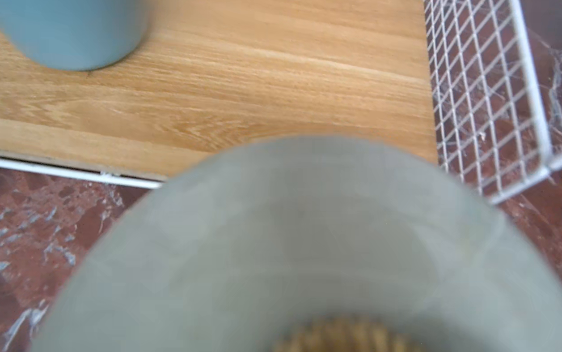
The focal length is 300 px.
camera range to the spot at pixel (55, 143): 167 millimetres
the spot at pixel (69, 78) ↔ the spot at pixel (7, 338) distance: 126 millimetres
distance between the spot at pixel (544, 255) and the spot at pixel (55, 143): 286 millimetres
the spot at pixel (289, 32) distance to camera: 209 millimetres
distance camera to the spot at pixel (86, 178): 172 millimetres
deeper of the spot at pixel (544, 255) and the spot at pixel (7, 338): the spot at pixel (544, 255)
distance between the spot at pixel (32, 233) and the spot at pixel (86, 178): 34 millimetres
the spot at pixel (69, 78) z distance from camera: 183 millimetres
